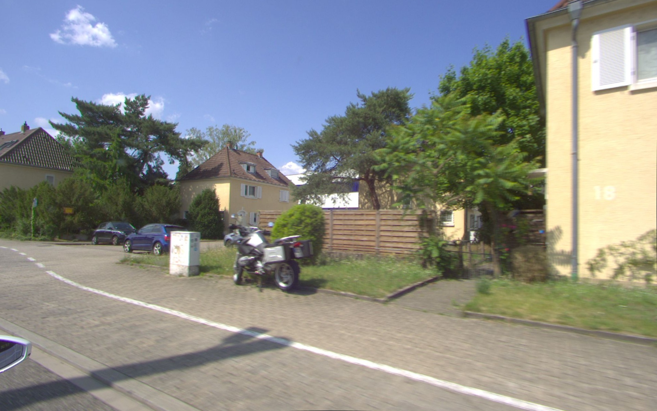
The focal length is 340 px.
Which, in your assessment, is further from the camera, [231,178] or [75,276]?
[231,178]

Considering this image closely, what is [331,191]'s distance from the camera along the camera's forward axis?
21.9 m

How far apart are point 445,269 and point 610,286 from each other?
3.56 metres

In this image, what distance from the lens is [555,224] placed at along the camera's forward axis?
26.7ft

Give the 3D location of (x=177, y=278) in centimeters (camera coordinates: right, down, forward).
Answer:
(-376, 160, 832)

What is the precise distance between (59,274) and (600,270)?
13.2m

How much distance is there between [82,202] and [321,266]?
77.2ft

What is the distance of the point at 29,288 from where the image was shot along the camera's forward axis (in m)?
6.99

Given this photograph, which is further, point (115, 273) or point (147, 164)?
point (147, 164)

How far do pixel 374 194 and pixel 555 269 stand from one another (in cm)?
1697

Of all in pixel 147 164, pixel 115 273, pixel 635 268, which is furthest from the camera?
pixel 147 164

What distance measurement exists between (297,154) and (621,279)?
20859 mm

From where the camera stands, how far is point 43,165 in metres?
31.7

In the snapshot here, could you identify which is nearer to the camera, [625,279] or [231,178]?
[625,279]

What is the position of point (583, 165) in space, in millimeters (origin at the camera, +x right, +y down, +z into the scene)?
(5967, -1044, 7883)

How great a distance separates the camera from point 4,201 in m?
27.4

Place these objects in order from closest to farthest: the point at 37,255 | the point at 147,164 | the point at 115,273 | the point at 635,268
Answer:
the point at 635,268 < the point at 115,273 < the point at 37,255 < the point at 147,164

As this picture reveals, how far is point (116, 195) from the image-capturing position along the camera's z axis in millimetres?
27861

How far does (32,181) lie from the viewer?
31212 millimetres

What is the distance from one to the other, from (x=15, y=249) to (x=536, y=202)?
26.7 metres

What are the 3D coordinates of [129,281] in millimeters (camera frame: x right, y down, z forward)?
(-4652, 1568, 7835)

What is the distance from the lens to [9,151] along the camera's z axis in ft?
98.4

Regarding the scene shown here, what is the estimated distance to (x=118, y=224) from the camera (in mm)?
23462
